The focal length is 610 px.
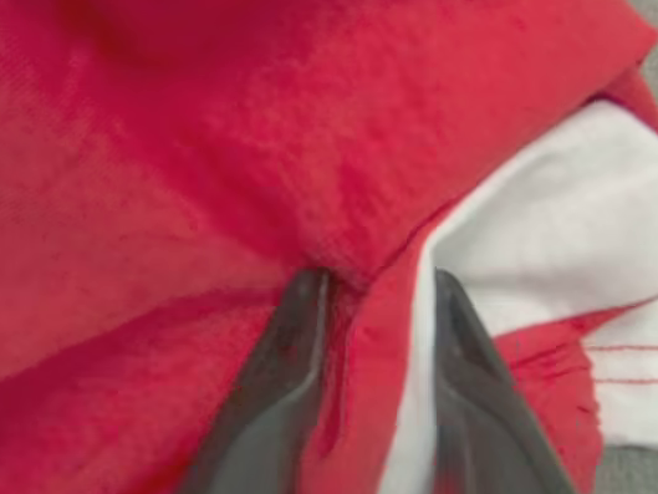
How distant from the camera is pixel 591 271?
0.097m

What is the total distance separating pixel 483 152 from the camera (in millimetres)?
97

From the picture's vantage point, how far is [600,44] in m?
0.096

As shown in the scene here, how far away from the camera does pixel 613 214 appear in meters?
0.095

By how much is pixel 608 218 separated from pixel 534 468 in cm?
4.6

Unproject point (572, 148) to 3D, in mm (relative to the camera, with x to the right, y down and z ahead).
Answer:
(39, -16, 97)

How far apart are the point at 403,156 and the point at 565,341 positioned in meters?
0.041

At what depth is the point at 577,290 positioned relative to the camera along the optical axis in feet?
0.321

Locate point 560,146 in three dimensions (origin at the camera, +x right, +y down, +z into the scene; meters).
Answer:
(0.037, -0.016, 0.097)

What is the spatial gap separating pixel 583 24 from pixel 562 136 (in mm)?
18

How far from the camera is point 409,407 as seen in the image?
83mm

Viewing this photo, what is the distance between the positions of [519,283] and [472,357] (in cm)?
2.3

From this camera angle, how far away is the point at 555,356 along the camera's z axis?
100 mm

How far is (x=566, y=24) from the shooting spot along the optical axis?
0.097 metres

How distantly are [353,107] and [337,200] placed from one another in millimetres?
16

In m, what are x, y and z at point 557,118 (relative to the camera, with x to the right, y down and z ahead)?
(0.037, -0.021, 0.096)

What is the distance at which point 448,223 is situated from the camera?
9.6cm
